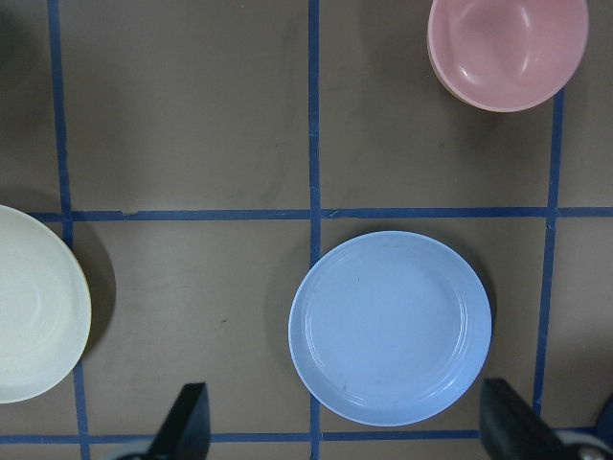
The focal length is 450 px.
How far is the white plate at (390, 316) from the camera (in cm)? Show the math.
Actual span ≈ 20.0 cm
Edge pixels: (318, 399), (461, 257)
Span in pixels = sqrt((461 - 318)^2 + (399 - 257)^2) = 202 px
Depth = focal length * actual span / span in pixels = 450 * 20.0 / 202 = 44.6 cm
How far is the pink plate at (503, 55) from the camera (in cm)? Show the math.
Actual span ≈ 13.1 cm
Edge pixels: (429, 56), (581, 56)
Span in pixels = 581 - 429 = 152 px
Depth = focal length * actual span / span in pixels = 450 * 13.1 / 152 = 38.8 cm
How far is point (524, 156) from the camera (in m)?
0.44
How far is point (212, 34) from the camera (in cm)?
42.2
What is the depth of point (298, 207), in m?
0.45
